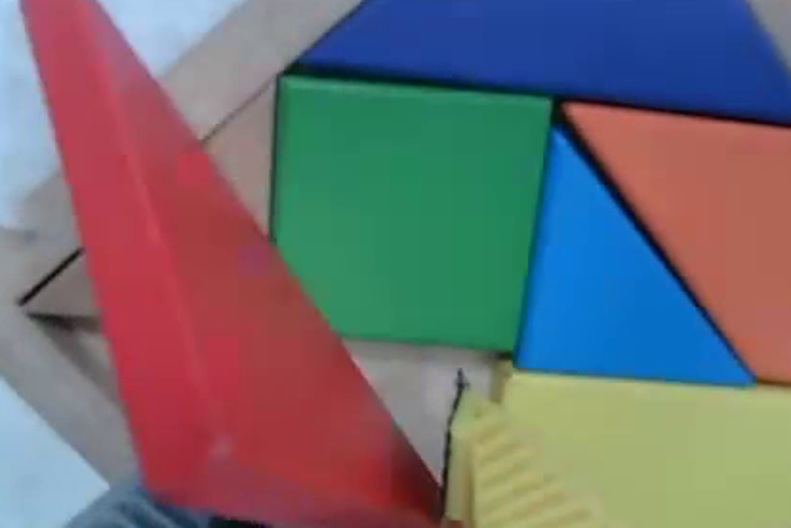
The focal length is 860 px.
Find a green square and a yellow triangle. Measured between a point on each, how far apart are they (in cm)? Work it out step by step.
Green square: pixel (406, 208), depth ≈ 11.4 cm
Yellow triangle: pixel (713, 456), depth ≈ 12.5 cm
Difference in the image plane ≈ 5.7 cm
Depth difference = 12.5 - 11.4 = 1.1 cm
Straight-line distance = sqrt(difference in the image plane^2 + depth difference^2) = sqrt(5.7^2 + 1.1^2) = 5.8 cm
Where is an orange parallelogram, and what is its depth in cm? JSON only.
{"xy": [750, 241], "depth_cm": 11.3}
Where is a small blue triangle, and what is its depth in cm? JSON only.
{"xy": [607, 296], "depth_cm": 11.6}
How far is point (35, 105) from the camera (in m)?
0.122
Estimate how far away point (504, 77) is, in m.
0.108
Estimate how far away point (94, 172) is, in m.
0.086
